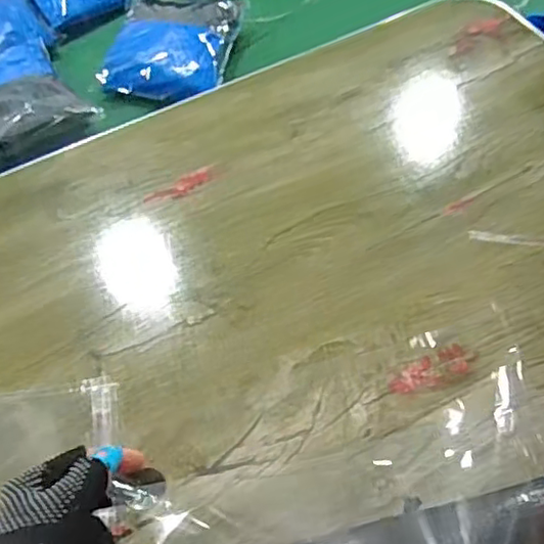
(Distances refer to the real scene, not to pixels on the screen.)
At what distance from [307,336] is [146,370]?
5.19 inches

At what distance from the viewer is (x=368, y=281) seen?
1.786 ft

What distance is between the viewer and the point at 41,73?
1.316 meters

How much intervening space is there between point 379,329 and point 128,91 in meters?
0.982

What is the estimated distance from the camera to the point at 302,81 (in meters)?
0.682

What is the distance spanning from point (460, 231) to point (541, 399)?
6.28 inches

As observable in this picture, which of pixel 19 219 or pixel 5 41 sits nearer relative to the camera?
pixel 19 219

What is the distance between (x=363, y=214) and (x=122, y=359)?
251 mm

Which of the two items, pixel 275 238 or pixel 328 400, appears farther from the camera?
pixel 275 238

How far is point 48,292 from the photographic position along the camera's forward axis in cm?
55.3

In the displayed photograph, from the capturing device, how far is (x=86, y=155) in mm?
645

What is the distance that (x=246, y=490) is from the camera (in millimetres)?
445

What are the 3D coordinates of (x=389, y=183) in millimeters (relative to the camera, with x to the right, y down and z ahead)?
(108, -81, 614)

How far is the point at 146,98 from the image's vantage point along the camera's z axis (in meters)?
1.317

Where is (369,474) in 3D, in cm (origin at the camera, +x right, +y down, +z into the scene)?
(6.9, 14.5, 45.3)

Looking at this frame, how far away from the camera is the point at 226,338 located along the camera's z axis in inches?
20.35

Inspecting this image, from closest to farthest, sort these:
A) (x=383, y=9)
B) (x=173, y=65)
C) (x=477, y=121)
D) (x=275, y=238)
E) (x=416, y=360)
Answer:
(x=416, y=360) < (x=275, y=238) < (x=477, y=121) < (x=173, y=65) < (x=383, y=9)

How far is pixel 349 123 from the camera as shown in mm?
654

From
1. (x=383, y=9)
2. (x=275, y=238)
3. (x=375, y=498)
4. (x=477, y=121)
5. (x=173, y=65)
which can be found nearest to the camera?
(x=375, y=498)

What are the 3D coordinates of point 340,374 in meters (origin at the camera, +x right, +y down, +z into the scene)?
(0.052, 0.081, 0.498)

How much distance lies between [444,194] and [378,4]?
1045 millimetres

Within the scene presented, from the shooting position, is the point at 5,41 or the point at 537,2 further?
the point at 537,2

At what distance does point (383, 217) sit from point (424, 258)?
5.8 cm
